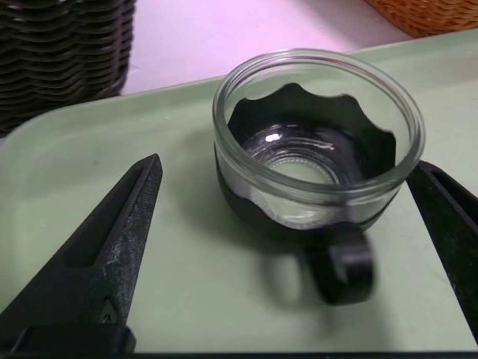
> Could a parallel gripper set to 1 centimetre close around the handle seen at (x=341, y=262)? Reply YES or NO.
NO
> Distance, the cup seen at (x=318, y=123) to the handle seen at (x=341, y=262)? [centimetres]
6.6 centimetres
> Along the viewing direction, how far away is the cup seen at (x=318, y=123)? [centimetres]
15.5 centimetres
> camera to the handle seen at (x=341, y=262) distance pls
[centimetres]
11.9 centimetres
